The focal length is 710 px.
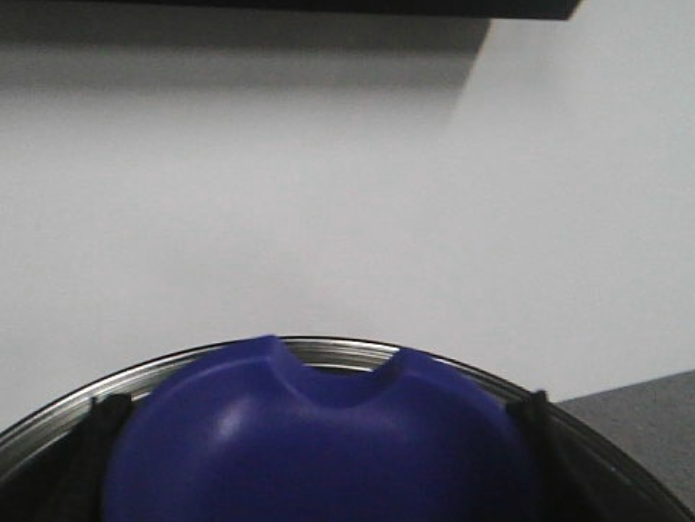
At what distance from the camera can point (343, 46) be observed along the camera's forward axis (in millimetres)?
400

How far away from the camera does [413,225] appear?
0.464 metres

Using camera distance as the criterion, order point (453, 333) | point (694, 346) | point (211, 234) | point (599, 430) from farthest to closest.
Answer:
point (694, 346), point (599, 430), point (453, 333), point (211, 234)

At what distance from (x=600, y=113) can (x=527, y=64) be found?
0.077 meters

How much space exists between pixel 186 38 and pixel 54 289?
14.9 centimetres

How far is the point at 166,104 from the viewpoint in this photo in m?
0.366

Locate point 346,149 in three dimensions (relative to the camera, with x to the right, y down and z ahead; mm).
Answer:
(0, -67, 423)

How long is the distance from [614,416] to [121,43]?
0.450 meters

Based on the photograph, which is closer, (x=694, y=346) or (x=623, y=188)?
(x=623, y=188)

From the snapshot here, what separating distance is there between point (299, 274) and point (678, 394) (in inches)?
14.09

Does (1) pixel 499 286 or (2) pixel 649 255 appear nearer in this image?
(1) pixel 499 286

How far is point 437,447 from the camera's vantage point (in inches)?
4.13

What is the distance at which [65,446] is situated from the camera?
92 millimetres

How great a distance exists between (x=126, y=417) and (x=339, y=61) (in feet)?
1.082

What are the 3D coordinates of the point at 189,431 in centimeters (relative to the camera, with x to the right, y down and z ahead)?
(-2.3, 2.4, 10.2)

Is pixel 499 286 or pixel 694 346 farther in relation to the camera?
pixel 694 346

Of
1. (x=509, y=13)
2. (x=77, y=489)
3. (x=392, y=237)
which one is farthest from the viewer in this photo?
(x=392, y=237)

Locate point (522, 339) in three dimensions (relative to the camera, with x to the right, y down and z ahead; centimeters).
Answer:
(13.2, 5.9, 54.5)

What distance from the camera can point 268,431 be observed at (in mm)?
106

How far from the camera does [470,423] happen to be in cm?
10.5

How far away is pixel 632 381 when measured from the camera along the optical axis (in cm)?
62.3

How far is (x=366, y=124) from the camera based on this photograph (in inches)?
16.68
